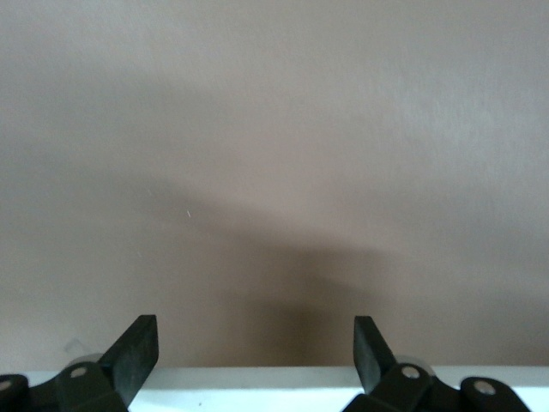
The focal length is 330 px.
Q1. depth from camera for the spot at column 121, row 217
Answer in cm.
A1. 27.8 centimeters.

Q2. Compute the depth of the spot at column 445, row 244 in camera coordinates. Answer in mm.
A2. 280 millimeters.

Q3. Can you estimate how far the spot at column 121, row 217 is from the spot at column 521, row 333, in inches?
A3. 14.7 inches.

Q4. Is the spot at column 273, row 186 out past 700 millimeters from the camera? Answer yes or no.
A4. No.

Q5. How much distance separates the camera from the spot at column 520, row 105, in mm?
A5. 247 millimeters.

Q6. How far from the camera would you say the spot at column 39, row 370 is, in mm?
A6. 326 millimeters.

